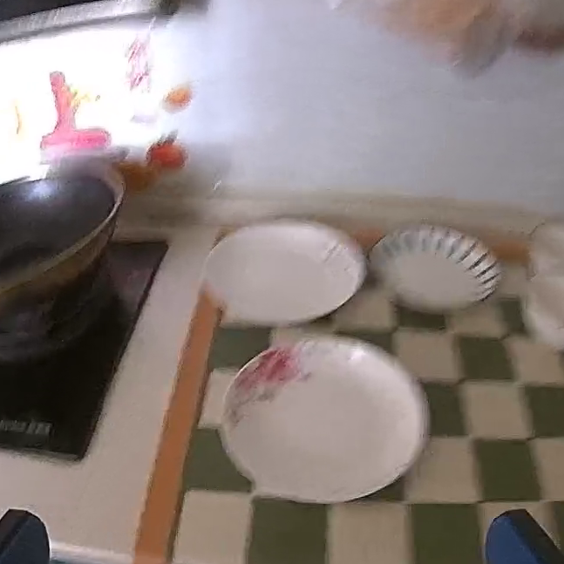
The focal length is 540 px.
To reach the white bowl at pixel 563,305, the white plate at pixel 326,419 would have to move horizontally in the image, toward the right.
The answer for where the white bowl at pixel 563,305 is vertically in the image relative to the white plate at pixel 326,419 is up.
